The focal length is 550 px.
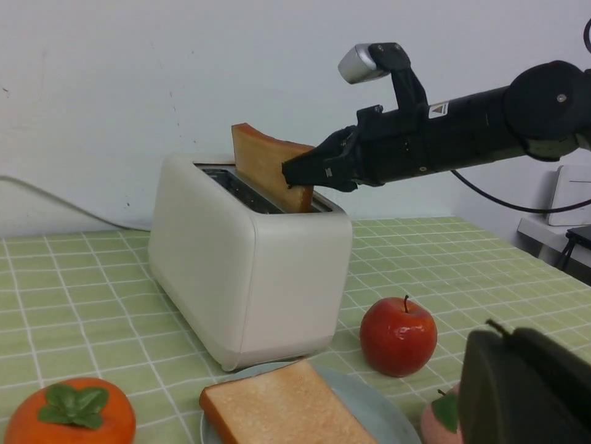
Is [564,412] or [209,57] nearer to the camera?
[564,412]

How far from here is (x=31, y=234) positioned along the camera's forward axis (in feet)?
2.363

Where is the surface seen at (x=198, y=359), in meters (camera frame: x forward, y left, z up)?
(0.535, 0.094, -0.133)

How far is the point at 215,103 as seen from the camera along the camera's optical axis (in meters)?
0.779

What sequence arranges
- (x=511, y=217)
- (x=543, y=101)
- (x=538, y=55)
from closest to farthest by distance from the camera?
(x=543, y=101) → (x=538, y=55) → (x=511, y=217)

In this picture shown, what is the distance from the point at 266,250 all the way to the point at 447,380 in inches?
11.09

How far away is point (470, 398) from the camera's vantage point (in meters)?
0.109

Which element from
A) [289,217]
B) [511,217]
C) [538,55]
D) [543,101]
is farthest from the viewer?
[511,217]

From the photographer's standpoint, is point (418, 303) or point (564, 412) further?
point (418, 303)

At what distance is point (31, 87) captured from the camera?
2.126 ft

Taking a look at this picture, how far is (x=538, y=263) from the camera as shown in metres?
1.059

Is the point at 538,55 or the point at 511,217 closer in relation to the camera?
the point at 538,55

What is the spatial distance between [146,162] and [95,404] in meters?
0.446

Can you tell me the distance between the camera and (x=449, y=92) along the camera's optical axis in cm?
100.7

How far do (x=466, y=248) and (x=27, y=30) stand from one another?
2.614 feet

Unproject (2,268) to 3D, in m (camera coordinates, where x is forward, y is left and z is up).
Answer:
(0.608, 0.322, -0.051)

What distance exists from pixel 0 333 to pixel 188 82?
1.297ft

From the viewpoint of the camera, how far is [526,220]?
1383 millimetres

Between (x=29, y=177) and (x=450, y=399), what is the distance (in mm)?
550

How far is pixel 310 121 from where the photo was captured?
874mm

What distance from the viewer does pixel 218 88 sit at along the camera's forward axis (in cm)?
77.1

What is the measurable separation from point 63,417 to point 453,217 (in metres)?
0.994

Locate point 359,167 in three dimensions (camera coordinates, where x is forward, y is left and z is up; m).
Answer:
(0.465, -0.054, 0.046)
